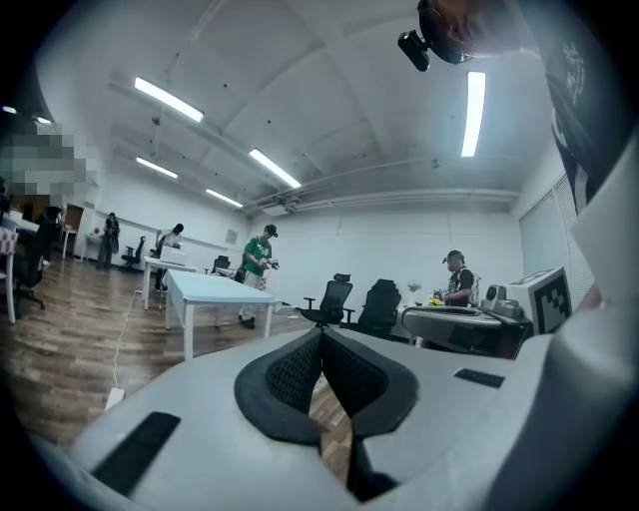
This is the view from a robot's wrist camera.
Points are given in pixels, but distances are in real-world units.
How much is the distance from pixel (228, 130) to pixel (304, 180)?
2.28m
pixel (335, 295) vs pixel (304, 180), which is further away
Pixel (304, 180)
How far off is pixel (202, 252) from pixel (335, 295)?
4.93m
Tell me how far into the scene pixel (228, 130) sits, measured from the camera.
2.29m
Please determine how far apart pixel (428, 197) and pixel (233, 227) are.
6.19m
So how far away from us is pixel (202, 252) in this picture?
4.51m
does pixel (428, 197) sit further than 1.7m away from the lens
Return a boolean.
True
